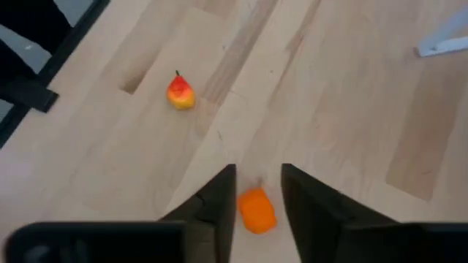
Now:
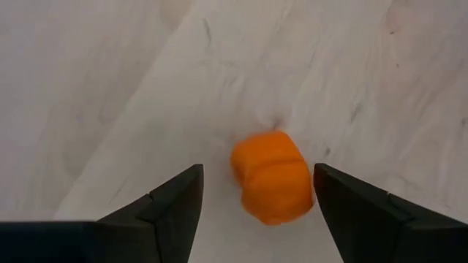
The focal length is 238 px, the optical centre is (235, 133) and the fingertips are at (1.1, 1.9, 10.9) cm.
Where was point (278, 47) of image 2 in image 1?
[257, 141]
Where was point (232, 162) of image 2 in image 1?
[238, 204]
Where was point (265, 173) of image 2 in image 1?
[253, 210]
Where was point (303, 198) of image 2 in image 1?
[271, 221]
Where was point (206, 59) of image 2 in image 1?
[221, 150]
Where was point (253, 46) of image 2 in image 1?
[244, 142]
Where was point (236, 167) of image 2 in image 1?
[240, 207]
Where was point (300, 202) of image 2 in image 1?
[270, 223]
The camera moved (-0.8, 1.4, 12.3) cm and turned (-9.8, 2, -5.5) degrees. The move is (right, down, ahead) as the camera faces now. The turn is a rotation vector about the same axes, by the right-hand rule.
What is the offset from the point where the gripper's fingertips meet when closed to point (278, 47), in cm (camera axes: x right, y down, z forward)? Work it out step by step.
Match in image 1: (257, 141)
Lens distortion: small
With the camera's turn undone = (257, 141) rotated by (9.8, -2, 5.5) degrees = (250, 102)
Parallax in y = 102 - 47 = 55 px
Pixels from centre = 102 - 133 = -31 px
Depth = (focal length * move down - pixels from centre * move ahead) / parallax = (238 * 1.4 - (-31) * 12.3) / 55 = (333.2 - (-381.3)) / 55 = 714.5 / 55 = 13.0 cm
Right of the camera = (x - centre x) * depth / focal length = (278 - 235) * 13.0 / 238 = 2.3 cm
Down from the camera = (y - centre y) * depth / focal length = (47 - 133) * 13.0 / 238 = -4.7 cm
From the fingertips = (right, down, depth) - fingertips = (2.3, -4.7, 13.0) - (1.1, 1.9, 10.9) = (1.2, -6.6, 2.1) cm
Is that point where the fingertips would close? no
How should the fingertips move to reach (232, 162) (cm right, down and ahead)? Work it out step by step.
Match in image 1: (238, 204)
Lens distortion: small
With the camera's turn undone = (238, 204) rotated by (9.8, -2, 5.5) degrees = (225, 161)
Parallax in x = 225 - 232 = -7 px, too small to triangulate
Depth by eye ≈ 11.1 cm
Right of the camera = (x - centre x) * depth / focal length = (232 - 235) * 11.1 / 238 = -0.1 cm
Down from the camera = (y - centre y) * depth / focal length = (162 - 133) * 11.1 / 238 = 1.4 cm
From the fingertips = (right, down, depth) - fingertips = (-0.1, 1.4, 11.1) - (1.1, 1.9, 10.9) = (-1.2, -0.5, 0.2) cm
Is that point where the fingertips would close? yes
